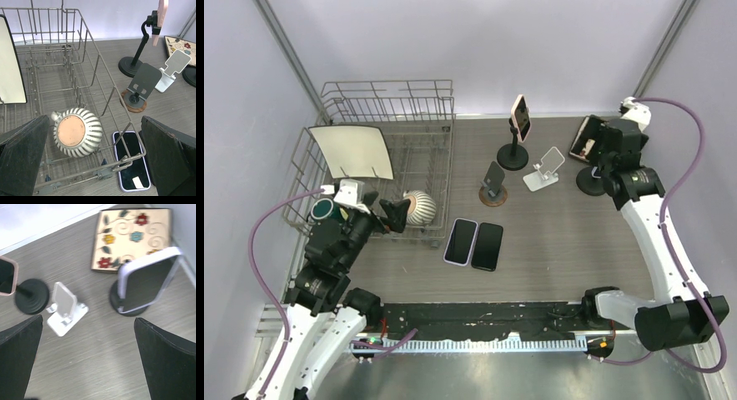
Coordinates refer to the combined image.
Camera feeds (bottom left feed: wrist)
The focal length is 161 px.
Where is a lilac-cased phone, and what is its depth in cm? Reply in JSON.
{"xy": [147, 279], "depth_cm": 21.3}
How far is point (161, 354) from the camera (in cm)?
9.2
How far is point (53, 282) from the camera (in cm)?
48.1
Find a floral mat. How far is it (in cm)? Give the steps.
Location: (132, 238)
Edges: (95, 240), (169, 240)
Apparent span = 169 − 95 = 74 px
Real span ≈ 20.6 cm
Depth = focal length × real span / apparent span = 161 × 20.6 / 74 = 44.8 cm
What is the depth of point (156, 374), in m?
0.100
